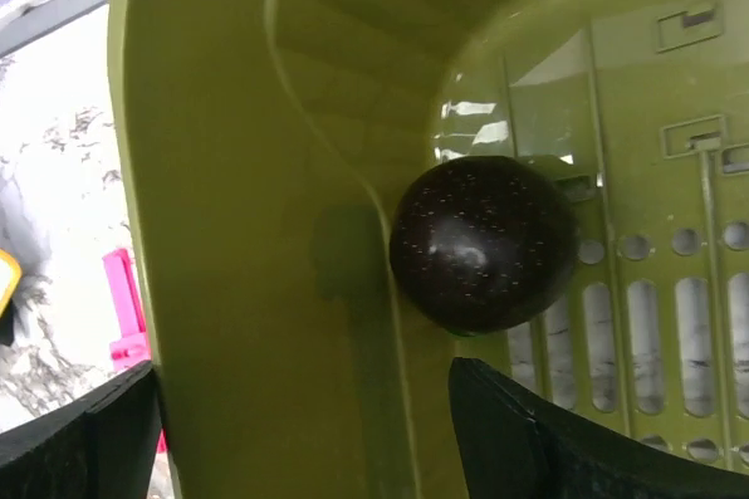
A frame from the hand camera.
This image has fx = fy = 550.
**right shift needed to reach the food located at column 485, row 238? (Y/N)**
Y

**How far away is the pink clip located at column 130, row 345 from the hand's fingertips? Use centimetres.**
around 30.0 centimetres

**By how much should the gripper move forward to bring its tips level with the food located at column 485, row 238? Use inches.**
around 1.9 inches

